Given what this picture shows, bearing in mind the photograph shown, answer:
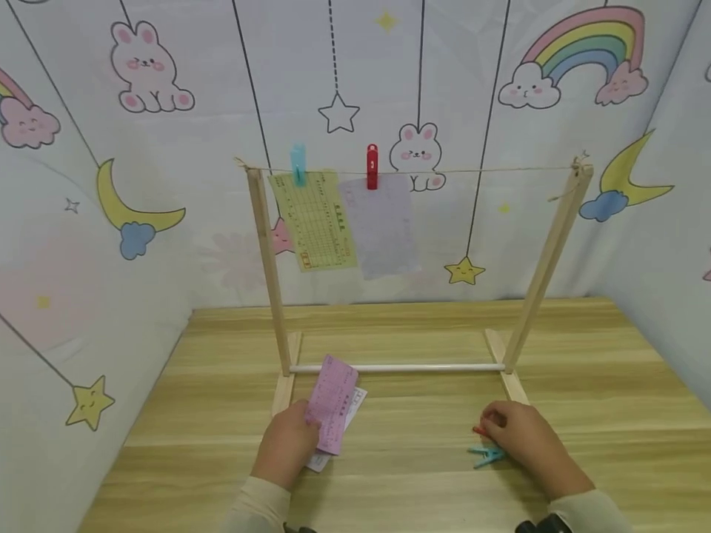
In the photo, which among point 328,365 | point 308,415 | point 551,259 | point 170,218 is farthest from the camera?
point 170,218

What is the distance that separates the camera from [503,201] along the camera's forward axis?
711 millimetres

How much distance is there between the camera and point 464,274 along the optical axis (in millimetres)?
817

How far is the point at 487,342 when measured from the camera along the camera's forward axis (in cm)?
74.8

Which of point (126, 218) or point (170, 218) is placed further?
point (170, 218)

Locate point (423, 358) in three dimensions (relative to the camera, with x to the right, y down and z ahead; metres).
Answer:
(0.135, 0.204, 0.722)

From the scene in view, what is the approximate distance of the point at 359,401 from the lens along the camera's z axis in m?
0.656

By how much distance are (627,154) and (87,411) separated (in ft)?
3.330

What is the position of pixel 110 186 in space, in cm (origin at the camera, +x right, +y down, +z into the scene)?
(-43.0, -15.6, 64.2)

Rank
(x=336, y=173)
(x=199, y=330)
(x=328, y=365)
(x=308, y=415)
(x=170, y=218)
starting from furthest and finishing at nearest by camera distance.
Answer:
(x=199, y=330) → (x=170, y=218) → (x=328, y=365) → (x=308, y=415) → (x=336, y=173)

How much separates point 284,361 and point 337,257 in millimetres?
275

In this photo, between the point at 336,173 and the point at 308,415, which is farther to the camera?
the point at 308,415

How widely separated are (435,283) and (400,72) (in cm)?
48.8

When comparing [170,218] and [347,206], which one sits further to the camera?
[170,218]

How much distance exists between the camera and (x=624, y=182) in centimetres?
68.2

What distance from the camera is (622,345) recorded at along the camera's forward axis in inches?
29.72

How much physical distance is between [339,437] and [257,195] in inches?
17.67

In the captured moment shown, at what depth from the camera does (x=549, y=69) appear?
553 millimetres

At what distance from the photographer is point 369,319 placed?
2.756ft

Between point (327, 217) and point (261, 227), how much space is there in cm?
8.7

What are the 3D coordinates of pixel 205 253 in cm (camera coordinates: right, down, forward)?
(-33.2, -3.1, 81.0)

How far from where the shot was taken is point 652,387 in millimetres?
631

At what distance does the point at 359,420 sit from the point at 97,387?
0.421 metres
